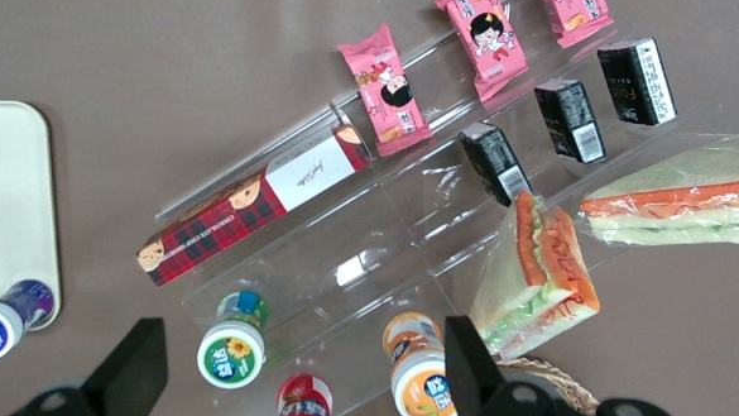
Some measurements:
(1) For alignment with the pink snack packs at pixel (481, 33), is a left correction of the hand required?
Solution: No.
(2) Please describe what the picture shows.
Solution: The picture shows pink snack packets, small black boxes, a plaid box, wrapped sandwiches and several small containers arranged on and around a clear plastic tray on a greyish-brown surface, with black gripper parts at the bottom edge.
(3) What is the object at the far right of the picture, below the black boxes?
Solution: It is a sandwich in clear plastic wrapping.
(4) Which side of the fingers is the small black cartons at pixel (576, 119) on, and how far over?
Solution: Just about 21.2 cm to the right.
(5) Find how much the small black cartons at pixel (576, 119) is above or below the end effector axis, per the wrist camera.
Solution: Just 5.0 cm up.
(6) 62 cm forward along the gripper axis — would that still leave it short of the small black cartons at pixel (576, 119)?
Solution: No.
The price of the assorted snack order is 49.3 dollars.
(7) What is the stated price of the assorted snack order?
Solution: The stated price is 49.3 dollars.
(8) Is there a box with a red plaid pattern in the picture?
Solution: Yes, a box with a red plaid pattern is present.
